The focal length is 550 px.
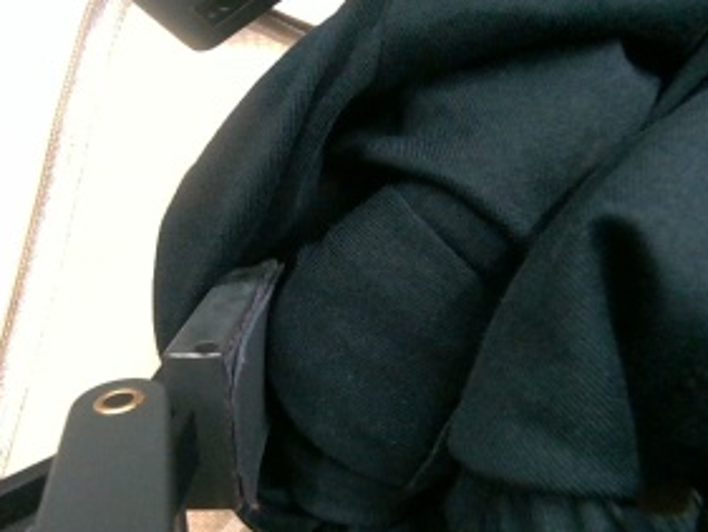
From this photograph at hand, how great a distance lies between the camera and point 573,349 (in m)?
0.064

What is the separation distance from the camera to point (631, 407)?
0.209ft

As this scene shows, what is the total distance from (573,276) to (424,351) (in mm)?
26

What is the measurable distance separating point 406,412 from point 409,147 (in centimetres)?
4.1

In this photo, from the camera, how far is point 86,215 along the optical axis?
27.3 cm

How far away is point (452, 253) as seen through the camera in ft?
0.263

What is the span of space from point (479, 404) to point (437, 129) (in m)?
0.041

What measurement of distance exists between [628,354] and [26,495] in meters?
0.076

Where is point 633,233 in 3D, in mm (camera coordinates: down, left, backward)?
(-4, -32, -62)

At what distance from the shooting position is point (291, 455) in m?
0.092

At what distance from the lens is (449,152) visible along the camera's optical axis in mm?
81

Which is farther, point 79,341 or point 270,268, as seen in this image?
point 79,341

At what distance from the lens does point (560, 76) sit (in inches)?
3.18

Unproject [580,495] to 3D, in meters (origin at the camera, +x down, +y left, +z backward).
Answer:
(0.027, -0.027, -0.063)

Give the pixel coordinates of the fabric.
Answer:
[532, 266]

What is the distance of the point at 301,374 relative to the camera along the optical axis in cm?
8.9

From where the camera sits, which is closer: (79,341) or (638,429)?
(638,429)
